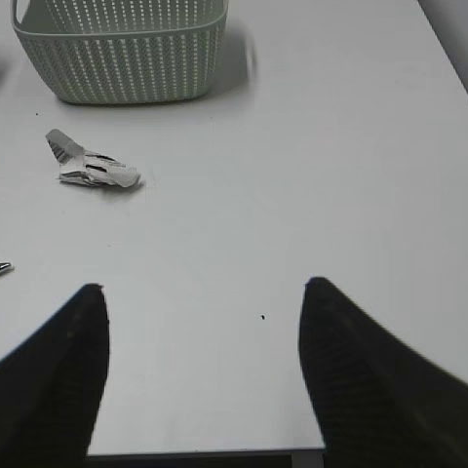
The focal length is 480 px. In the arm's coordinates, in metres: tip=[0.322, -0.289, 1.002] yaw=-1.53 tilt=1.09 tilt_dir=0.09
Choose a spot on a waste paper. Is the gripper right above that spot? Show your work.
Waste paper: at (90, 168)
Spot straight below the gripper: below the image
Offset right in the image ~ -0.116 m
Offset up in the image ~ 0.248 m
Image right, in the arm's axes = (cos(yaw), sin(yaw)) = (cos(-1.53), sin(-1.53)) = (0.041, -0.999)
Image up, in the arm's axes = (-sin(yaw), cos(yaw)) = (0.999, 0.041)
Move = offset right * image right + offset up * image up = -0.116 * (0.041, -0.999) + 0.248 * (0.999, 0.041) = (0.243, 0.126) m
Target = tip + move = (0.322, -0.289) + (0.243, 0.126) = (0.565, -0.163) m
Distance to move = sqrt(0.243**2 + 0.126**2) = 0.274 m
Lined up (within 0.02 m)? 0.274 >= 0.02, so no
